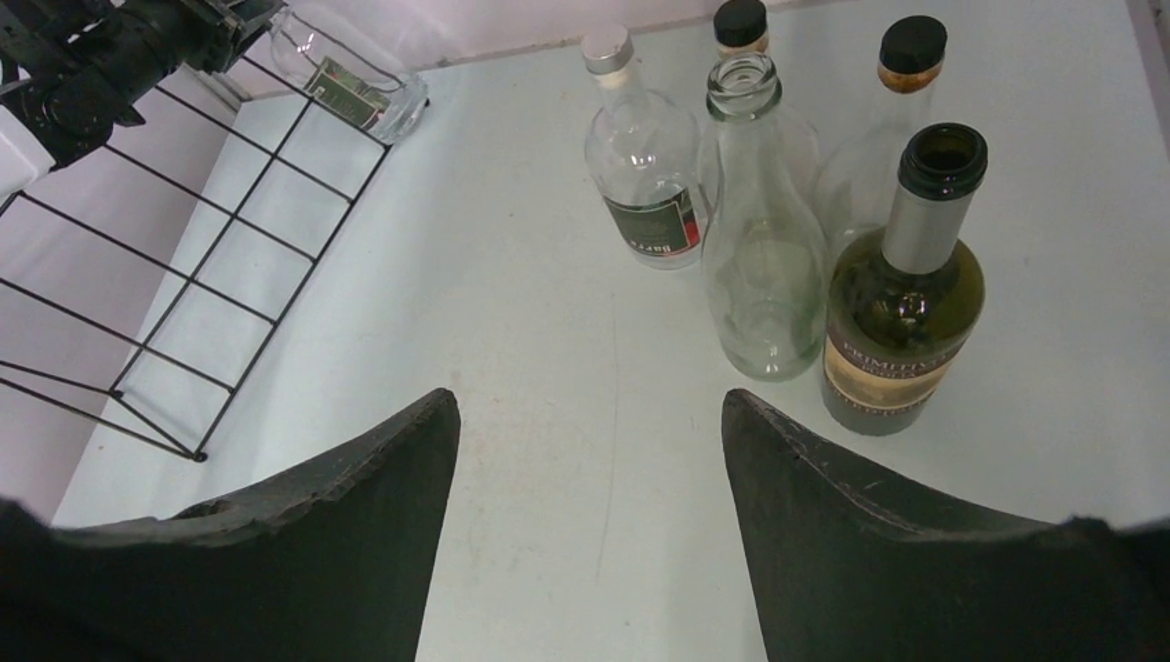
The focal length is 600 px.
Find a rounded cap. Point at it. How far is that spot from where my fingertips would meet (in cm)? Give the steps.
Where the fingertips would meet: at (587, 403), depth ~ 14.9 cm
Rounded cap: at (944, 157), depth ~ 21.6 cm
Forward = object depth - fingertip depth = 21.6 - 14.9 = 6.7 cm
Right of the fingertips ~ 13.1 cm
Down from the fingertips ~ -8.2 cm
Straight-line distance = sqrt(forward**2 + right**2 + down**2) = sqrt(6.7**2 + 13.1**2 + (-8.2)**2) = 16.8 cm
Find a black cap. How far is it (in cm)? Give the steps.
Location: (915, 35)
Edges: (883, 39), (944, 51)
Span in the image = sqrt((944 - 883)**2 + (51 - 39)**2) = 62 px
Real span ~ 2.8 cm
Depth = focal length * real span / span in the image = 600 * 2.8 / 62 = 27.1 cm
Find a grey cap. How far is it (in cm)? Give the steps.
Location: (607, 47)
Edges: (583, 56), (630, 42)
Span in the image = sqrt((630 - 583)**2 + (56 - 42)**2) = 49 px
Real span ~ 3.1 cm
Depth = focal length * real span / span in the image = 600 * 3.1 / 49 = 38.0 cm
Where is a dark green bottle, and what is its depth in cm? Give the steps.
Location: (908, 275)
Edges: (853, 244), (976, 318)
Span in the image = sqrt((976 - 853)**2 + (318 - 244)**2) = 144 px
Real span ~ 6.7 cm
Depth = focal length * real span / span in the image = 600 * 6.7 / 144 = 27.9 cm
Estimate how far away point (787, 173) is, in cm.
30.0
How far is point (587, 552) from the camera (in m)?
0.48
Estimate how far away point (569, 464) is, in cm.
51.8
